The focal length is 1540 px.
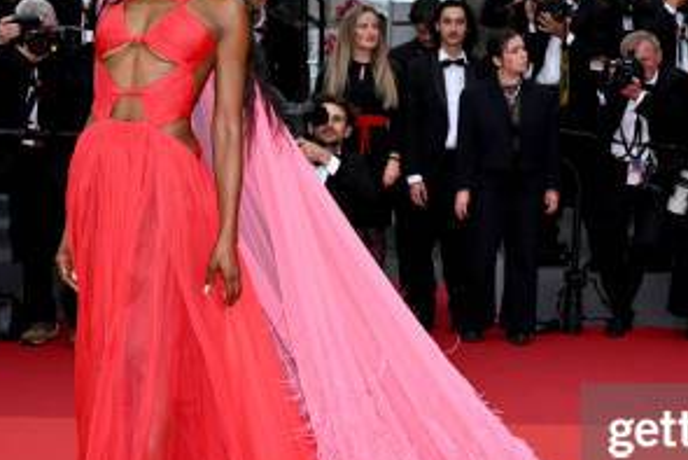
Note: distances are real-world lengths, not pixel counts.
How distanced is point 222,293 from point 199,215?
0.20m

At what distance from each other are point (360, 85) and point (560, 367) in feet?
6.30

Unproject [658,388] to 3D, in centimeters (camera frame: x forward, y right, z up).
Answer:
(696, 144, -72)

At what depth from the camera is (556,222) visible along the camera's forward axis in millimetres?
9349

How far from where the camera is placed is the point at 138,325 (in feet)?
12.6

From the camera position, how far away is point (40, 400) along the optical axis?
260 inches

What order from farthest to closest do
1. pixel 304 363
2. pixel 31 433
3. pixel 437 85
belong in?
pixel 437 85 → pixel 31 433 → pixel 304 363

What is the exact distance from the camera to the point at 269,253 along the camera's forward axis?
13.0 feet

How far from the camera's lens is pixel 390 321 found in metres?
3.84

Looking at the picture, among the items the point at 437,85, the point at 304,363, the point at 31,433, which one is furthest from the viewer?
the point at 437,85

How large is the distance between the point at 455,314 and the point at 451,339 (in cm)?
15

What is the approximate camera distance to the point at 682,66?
8.61 meters

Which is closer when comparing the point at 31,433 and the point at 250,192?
the point at 250,192

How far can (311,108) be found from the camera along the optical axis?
7.67 meters

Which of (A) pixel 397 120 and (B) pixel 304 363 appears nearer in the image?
(B) pixel 304 363

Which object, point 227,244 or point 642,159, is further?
point 642,159

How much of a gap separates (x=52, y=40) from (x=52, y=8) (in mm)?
303

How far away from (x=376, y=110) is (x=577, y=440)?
110 inches

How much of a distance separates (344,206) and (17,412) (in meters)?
2.07

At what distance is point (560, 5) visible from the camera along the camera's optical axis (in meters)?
8.44

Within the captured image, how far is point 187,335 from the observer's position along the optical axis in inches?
154

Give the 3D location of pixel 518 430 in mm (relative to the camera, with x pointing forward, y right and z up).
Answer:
(6075, 693, -796)

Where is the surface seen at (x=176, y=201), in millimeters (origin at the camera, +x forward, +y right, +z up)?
(3847, -412, 68)
